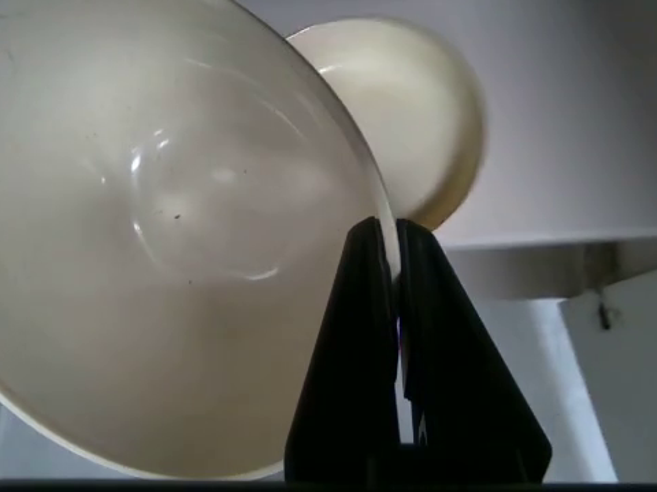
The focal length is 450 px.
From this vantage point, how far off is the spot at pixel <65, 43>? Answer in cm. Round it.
15
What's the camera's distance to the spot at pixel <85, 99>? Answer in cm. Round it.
17
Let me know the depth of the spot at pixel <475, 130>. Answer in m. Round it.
0.25
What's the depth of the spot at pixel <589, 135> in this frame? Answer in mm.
243
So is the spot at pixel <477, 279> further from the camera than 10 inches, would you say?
yes
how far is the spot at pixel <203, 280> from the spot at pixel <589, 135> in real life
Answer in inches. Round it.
9
